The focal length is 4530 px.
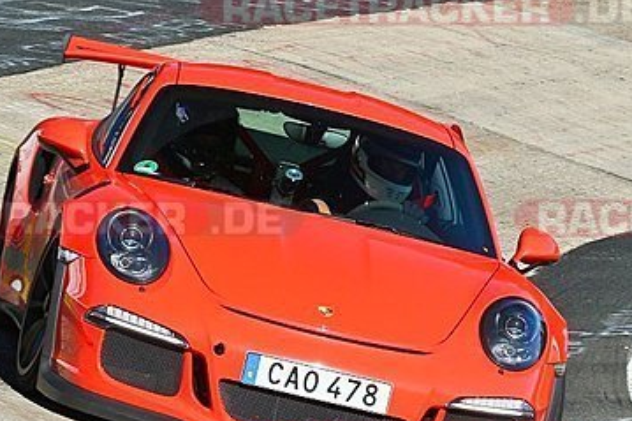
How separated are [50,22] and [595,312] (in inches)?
455

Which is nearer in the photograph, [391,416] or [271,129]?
[391,416]

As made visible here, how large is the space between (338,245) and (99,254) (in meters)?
1.12

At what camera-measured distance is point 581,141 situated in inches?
1423

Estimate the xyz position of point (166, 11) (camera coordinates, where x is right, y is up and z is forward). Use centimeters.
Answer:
(-129, 171, 3900)

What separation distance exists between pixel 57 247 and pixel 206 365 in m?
1.24

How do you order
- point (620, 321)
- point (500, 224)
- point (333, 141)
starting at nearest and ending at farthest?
1. point (333, 141)
2. point (620, 321)
3. point (500, 224)

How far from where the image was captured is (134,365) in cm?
1594

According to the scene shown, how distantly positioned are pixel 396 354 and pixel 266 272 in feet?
2.34

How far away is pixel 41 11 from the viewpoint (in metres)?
37.7

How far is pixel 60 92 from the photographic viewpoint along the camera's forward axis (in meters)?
33.0

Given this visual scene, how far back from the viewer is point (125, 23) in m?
37.7

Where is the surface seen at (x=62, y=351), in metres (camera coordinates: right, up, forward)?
(-0.91, -0.50, 16.24)

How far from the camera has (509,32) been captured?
40.9 m

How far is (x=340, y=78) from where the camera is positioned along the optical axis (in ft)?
120

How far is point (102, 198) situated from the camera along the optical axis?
17136 millimetres

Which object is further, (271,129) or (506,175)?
(506,175)

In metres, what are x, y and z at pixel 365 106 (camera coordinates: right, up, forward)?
(0.21, 0.44, 19.09)

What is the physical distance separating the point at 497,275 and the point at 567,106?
20378 mm

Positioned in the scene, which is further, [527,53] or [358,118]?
[527,53]

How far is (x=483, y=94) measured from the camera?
123ft

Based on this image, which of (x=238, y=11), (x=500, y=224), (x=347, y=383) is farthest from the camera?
(x=238, y=11)

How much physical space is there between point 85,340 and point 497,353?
1.51m
